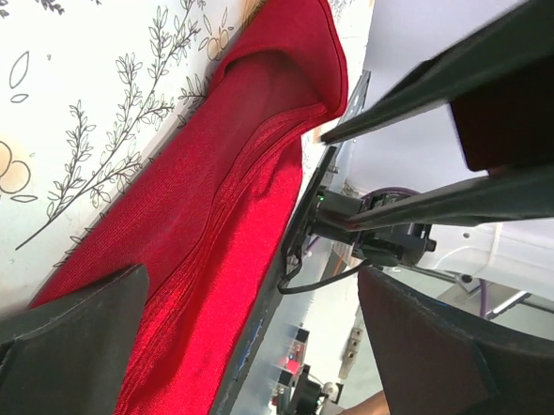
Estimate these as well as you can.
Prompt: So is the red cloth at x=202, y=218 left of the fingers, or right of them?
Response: left

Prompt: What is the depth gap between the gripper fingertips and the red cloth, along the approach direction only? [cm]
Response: 3.6

